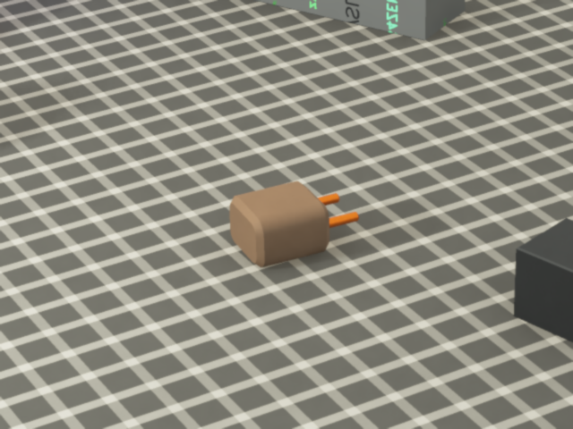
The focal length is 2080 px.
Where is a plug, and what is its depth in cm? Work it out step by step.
Position in the image: (283, 222)
Opposite edges: (284, 184), (302, 257)
Span in pixels = sqrt((302 - 284)^2 + (257 - 184)^2) = 75 px
True span: about 3.4 cm
Depth = focal length * true span / span in pixels = 2080 * 3.4 / 75 = 94.3 cm
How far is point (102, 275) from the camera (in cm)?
89.4
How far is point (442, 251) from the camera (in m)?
0.91
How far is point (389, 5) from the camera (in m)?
1.10
